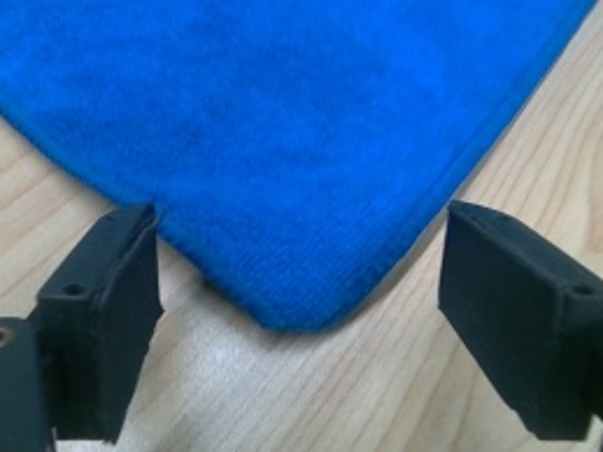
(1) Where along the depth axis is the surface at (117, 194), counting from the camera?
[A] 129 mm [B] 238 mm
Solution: A
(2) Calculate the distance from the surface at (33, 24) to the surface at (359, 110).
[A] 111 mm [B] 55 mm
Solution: A
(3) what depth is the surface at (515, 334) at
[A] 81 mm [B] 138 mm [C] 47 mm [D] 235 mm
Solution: A
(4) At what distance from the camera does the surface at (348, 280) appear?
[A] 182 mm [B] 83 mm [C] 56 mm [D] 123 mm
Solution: D
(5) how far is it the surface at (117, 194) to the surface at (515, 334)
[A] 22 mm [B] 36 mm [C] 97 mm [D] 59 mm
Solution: C
